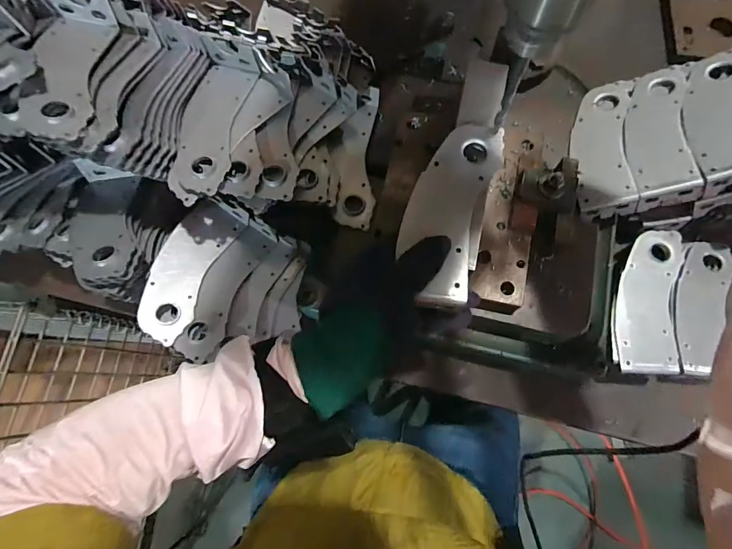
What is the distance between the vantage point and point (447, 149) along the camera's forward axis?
0.348 m

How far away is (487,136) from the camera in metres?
0.348

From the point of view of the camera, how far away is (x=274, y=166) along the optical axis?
1.415 feet

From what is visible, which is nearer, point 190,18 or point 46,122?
point 46,122

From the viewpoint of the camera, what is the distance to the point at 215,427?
10.65 inches

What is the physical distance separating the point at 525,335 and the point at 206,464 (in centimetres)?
33.2

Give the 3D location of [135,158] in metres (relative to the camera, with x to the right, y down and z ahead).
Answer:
(-0.226, -0.115, 0.392)

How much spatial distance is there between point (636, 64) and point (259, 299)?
72.5 cm

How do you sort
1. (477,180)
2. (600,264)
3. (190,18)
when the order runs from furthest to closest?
(190,18)
(600,264)
(477,180)

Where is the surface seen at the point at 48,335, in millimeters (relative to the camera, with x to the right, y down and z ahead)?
(-549, 104, 709)

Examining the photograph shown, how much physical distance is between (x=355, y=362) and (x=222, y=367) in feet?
0.298

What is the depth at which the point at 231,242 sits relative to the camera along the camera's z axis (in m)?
0.498

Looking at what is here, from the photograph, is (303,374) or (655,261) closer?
(303,374)

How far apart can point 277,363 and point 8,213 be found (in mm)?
453

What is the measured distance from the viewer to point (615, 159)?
1.443ft

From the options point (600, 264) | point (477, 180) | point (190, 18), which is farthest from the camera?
point (190, 18)

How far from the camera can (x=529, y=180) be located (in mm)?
414

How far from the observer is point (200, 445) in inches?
10.58

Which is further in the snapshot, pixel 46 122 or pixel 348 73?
pixel 348 73

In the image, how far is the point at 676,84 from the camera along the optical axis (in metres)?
0.441

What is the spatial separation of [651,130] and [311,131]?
402 mm

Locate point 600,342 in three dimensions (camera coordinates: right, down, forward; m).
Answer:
(0.272, 0.079, 0.437)

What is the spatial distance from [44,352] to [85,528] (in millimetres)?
606
